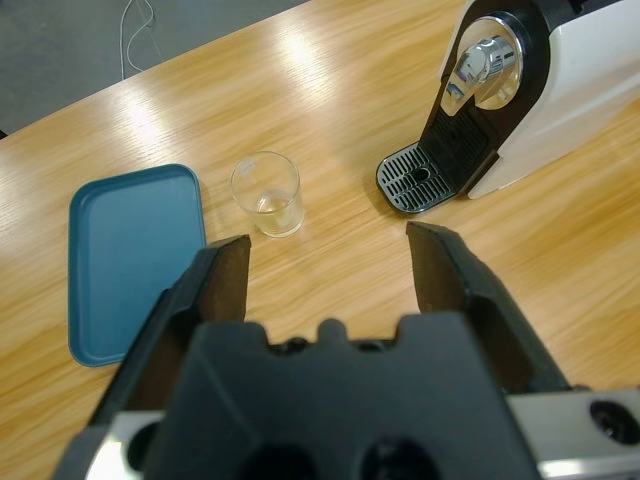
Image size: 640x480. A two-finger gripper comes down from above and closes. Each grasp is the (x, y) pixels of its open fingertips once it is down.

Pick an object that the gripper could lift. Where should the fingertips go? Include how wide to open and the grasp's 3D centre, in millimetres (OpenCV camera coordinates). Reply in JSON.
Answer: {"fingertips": [[230, 204], [303, 172]], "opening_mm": 90, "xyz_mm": [-67, -81, 338]}

